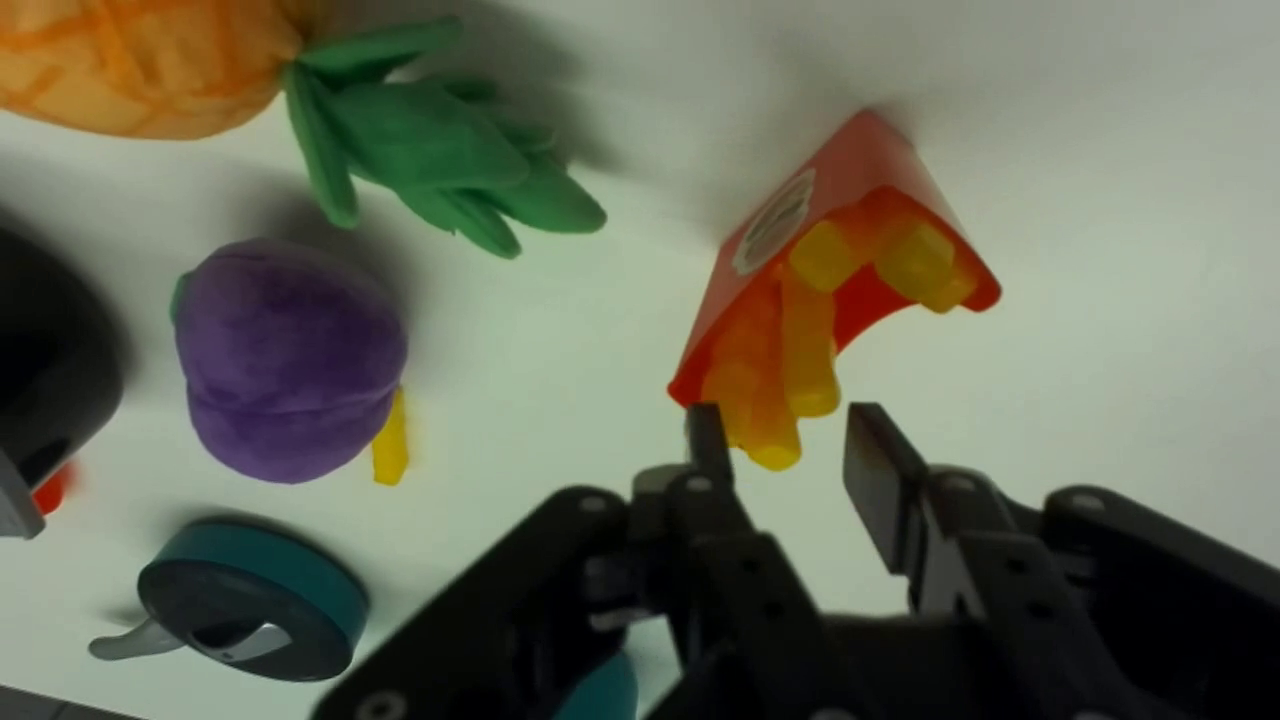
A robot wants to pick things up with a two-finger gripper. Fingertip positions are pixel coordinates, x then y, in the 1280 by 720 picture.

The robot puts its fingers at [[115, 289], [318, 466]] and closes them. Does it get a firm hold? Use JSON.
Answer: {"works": false, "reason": "slips"}

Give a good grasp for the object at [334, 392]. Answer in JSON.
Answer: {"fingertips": [[172, 254], [403, 427]]}

